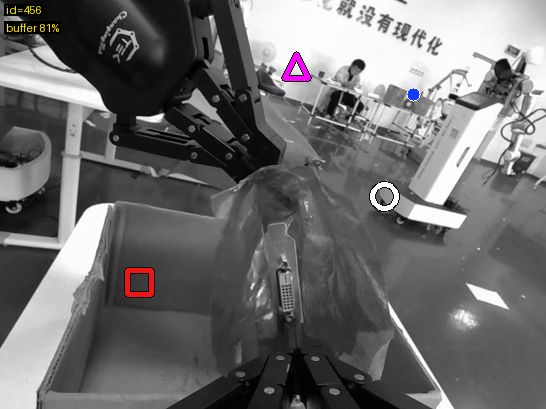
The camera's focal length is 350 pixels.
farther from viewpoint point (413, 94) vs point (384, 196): Point (413, 94).
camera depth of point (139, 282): 0.5 meters.
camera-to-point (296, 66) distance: 5.9 meters.
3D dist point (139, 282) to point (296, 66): 6.0 meters.
